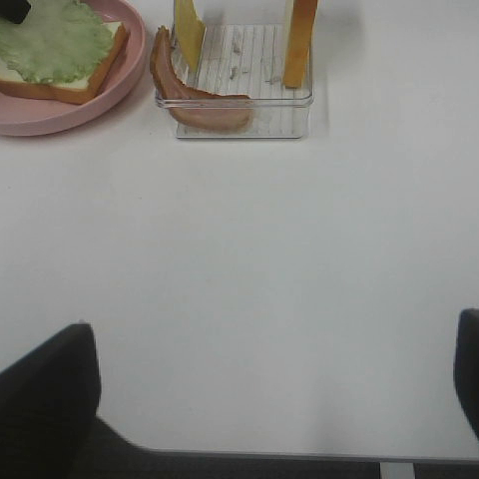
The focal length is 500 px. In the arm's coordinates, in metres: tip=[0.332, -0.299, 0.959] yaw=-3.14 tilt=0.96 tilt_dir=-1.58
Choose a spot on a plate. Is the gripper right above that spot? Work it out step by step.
Plate: pixel (0, 114)
Spot straight below the gripper: (254, 476)
Error right in the image ≈ -0.236 m
Error up in the image ≈ 0.302 m
Image right, in the arm's axes = (cos(yaw), sin(yaw)) = (cos(-3.14), sin(-3.14)) = (-1.000, -0.002)
Image up, in the arm's axes = (-sin(yaw), cos(yaw)) = (0.002, -1.000)
Move = error right × image right + error up × image up = -0.236 × (-1.000, -0.002) + 0.302 × (0.002, -1.000) = (0.237, -0.302) m
Goal = tip + move = (0.332, -0.299) + (0.237, -0.302) = (0.569, -0.601) m
Length of the move = √(0.237² + (-0.302)²) = 0.384 m
Lined up (within 0.02 m)? 0.384 ≥ 0.02, so no
